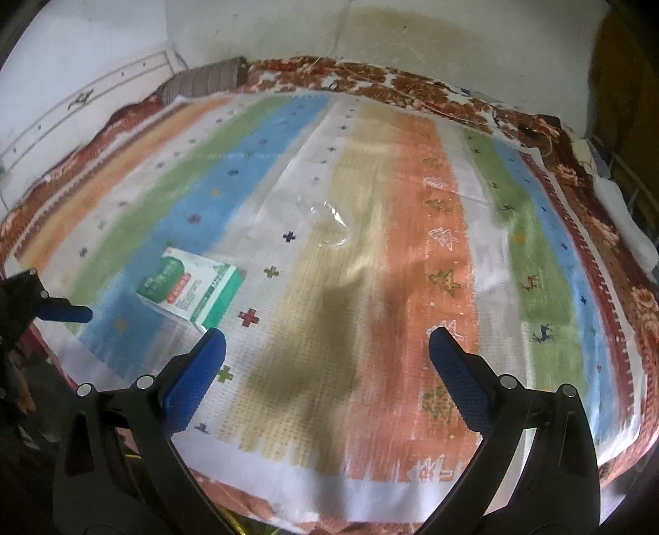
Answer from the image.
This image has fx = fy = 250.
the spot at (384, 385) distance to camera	193 mm
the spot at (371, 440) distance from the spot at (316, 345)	97 mm
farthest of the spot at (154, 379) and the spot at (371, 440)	The spot at (371, 440)
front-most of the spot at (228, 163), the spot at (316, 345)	The spot at (316, 345)
